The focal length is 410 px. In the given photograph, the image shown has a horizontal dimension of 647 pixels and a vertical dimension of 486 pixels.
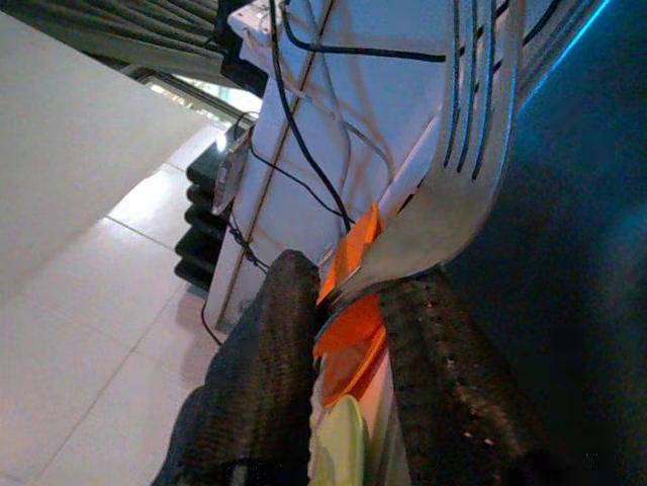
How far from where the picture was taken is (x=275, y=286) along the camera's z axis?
8.1cm

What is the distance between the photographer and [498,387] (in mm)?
60

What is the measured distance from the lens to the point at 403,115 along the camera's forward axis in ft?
1.605

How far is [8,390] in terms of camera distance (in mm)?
758

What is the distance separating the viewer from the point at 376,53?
14.72 inches

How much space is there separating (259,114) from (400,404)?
0.501 m

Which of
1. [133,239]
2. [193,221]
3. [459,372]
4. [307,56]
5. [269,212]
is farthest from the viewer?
[133,239]

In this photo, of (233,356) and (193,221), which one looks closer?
(233,356)

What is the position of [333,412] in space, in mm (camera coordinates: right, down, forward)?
(8, 161, 369)

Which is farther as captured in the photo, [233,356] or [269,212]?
[269,212]

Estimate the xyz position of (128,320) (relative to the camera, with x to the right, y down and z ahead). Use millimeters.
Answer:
(-445, 188, 910)

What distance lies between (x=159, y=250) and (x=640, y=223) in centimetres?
98.7

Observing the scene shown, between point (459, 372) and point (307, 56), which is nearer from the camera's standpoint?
point (459, 372)

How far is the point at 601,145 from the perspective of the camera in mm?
338

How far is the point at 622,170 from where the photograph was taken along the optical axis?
1.119 feet

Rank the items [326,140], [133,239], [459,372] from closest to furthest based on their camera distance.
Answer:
[459,372] < [326,140] < [133,239]

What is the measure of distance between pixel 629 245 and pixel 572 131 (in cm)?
11.3

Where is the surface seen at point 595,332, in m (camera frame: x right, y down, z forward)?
(0.230, 0.080, 0.339)

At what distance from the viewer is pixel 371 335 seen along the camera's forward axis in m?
0.412

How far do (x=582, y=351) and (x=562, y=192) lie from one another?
13.9 cm

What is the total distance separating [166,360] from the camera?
2.899 feet

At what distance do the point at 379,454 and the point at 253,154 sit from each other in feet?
1.348

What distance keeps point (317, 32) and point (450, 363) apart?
17.91 inches
